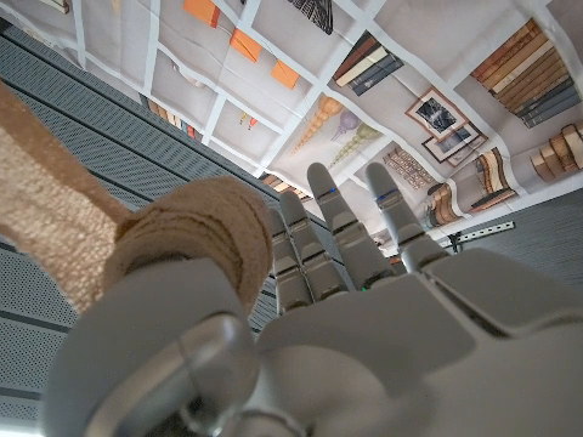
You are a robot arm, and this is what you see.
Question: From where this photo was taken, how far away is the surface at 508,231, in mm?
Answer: 1549 millimetres

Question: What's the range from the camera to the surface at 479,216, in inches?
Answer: 30.4 inches

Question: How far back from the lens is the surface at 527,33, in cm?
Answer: 46.1 centimetres

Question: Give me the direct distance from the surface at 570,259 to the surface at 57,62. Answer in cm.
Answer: 259.1 centimetres

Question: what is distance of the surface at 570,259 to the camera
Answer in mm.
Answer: 1257 millimetres

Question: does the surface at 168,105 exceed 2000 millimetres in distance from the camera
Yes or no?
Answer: No

